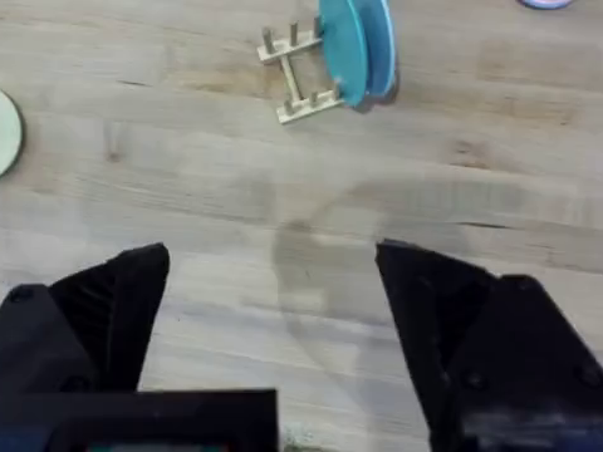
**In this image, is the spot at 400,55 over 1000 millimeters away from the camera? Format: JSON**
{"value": false}

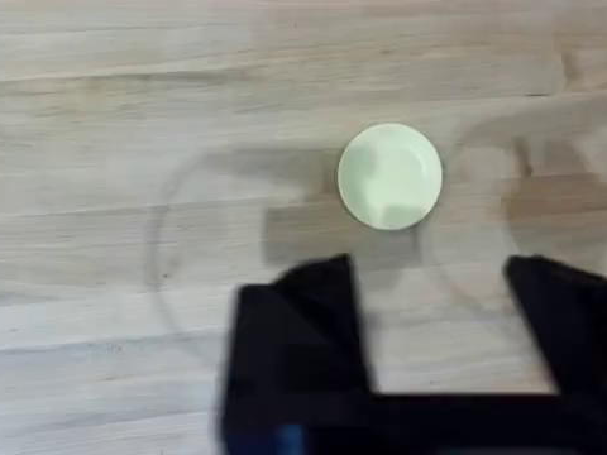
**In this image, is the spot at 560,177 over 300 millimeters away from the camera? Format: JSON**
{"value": true}

